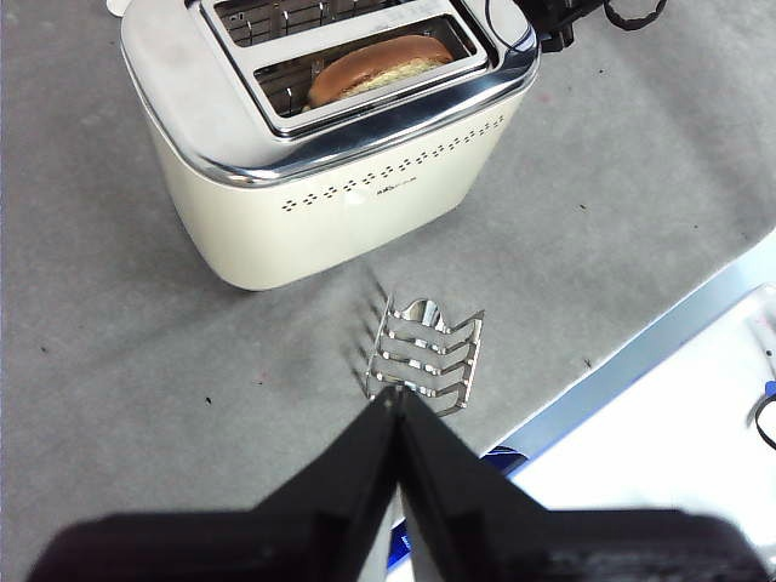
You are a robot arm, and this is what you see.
To get to the toaster at (286, 188) in this view, which way must the bread at (403, 57) slide, left or right?
Left.
To get to the bread at (403, 57), what vertical direction in the photo does the toaster at (286, 188) need to move in?
Up.
